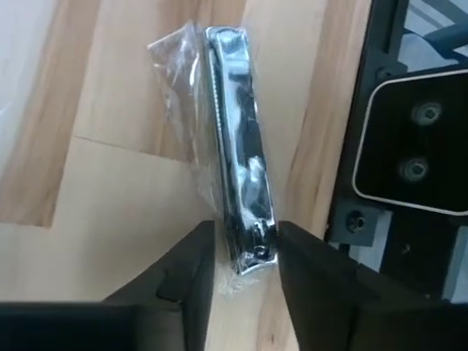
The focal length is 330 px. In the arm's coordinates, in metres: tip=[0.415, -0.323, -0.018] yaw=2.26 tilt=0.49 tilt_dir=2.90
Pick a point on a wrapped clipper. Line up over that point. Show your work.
Wrapped clipper: pixel (236, 196)
Going straight down, the gripper lands at: (250, 235)
Gap right in the picture ≈ -0.012 m
Gap up in the picture ≈ 0.015 m
Picture right, in the arm's axes = (cos(yaw), sin(yaw)) = (cos(2.26), sin(2.26)) = (-0.636, 0.772)
Picture up, in the arm's axes = (-sin(yaw), cos(yaw)) = (-0.772, -0.636)
Move = gap right * picture right + gap up * picture up = -0.012 * (-0.636, 0.772) + 0.015 * (-0.772, -0.636) = (-0.004, -0.019) m
New position = tip + move = (0.415, -0.323) + (-0.004, -0.019) = (0.411, -0.342) m
Length of the move = sqrt((-0.004)^2 + (-0.019)^2) = 0.019 m
Lined up to begin with (within 0.02 m)? 0.019 < 0.02, so yes
